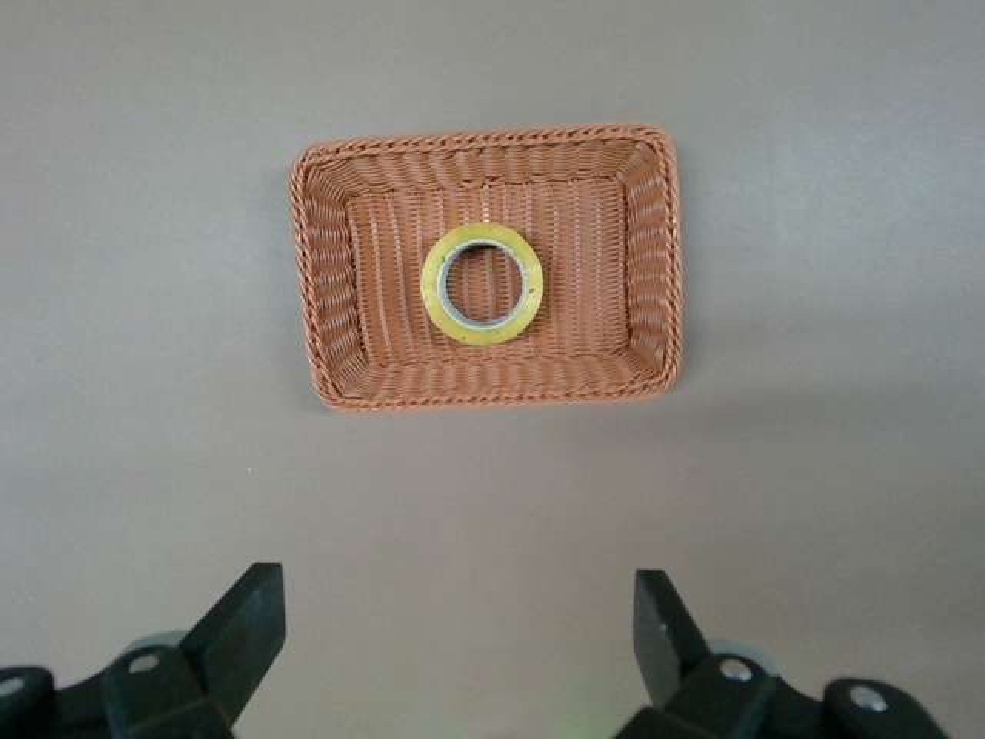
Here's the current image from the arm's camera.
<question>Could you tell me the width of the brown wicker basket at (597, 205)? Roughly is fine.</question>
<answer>That'd be about 241 millimetres.</answer>
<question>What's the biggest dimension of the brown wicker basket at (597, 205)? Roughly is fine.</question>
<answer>About 342 millimetres, I think.</answer>
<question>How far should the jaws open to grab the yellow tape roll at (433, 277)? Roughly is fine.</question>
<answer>That'd be about 111 millimetres.</answer>
